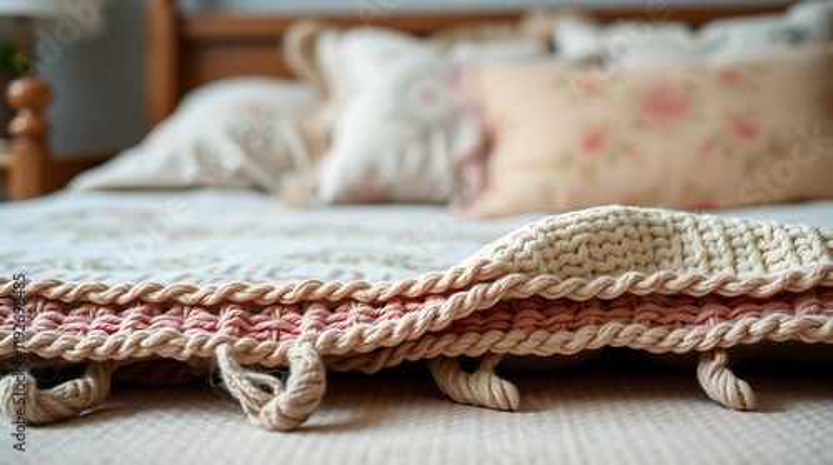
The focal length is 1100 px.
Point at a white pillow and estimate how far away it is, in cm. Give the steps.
Position in the image: (219, 140)
Edges: (69, 187), (319, 100)
Apparent size = √((319 - 69)² + (187 - 100)²) = 265 px
Real size ≈ 47.8 cm
Depth = focal length × real size / apparent size = 1100 × 47.8 / 265 = 198.4 cm
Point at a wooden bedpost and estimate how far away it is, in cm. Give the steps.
Position in the image: (29, 137)
Edges: (27, 197), (30, 77)
Apparent size = √((30 - 27)² + (197 - 77)²) = 120 px
Real size ≈ 22.5 cm
Depth = focal length × real size / apparent size = 1100 × 22.5 / 120 = 206.2 cm
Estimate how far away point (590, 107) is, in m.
1.70
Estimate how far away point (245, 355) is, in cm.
118.4
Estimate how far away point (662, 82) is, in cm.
170.7
